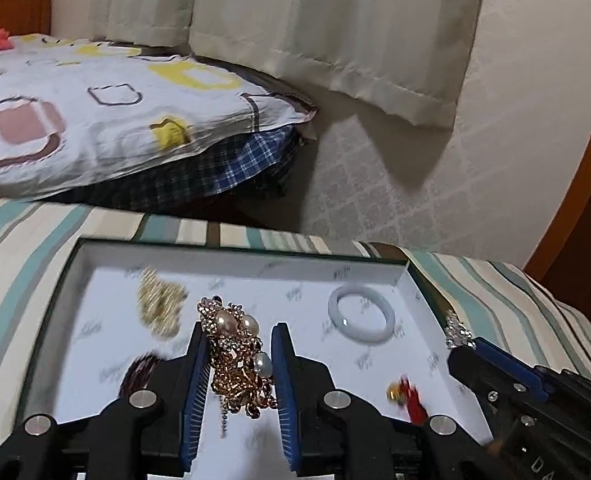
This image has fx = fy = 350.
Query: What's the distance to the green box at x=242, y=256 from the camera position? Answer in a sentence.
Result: It's 12.1in away.
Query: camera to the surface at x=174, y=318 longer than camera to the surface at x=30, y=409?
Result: Yep.
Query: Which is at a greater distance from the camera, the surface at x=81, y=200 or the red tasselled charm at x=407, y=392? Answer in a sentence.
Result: The surface at x=81, y=200 is further away.
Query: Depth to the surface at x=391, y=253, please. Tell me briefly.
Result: About 18.5in.
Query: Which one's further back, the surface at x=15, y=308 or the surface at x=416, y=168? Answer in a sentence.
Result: It would be the surface at x=416, y=168.
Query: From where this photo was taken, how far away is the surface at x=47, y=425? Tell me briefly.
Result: Looks like 2.0in.
